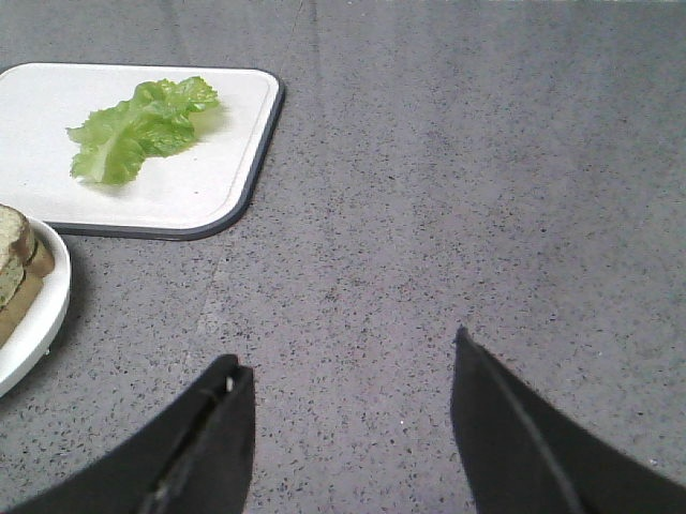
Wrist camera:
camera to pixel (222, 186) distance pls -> The depth of pixel (222, 186) is 428mm.
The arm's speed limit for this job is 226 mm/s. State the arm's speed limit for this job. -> The arm's speed limit is 226 mm/s.
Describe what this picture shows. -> A speckled grey surface holds a white tray with a green lettuce leaf and, at the left edge, a round white plate with browned bread-like pieces, while two dark gripper fingers reach in from the bottom.
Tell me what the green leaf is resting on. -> The green leaf is resting on a white rectangular tray with a dark rim.
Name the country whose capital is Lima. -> Peru
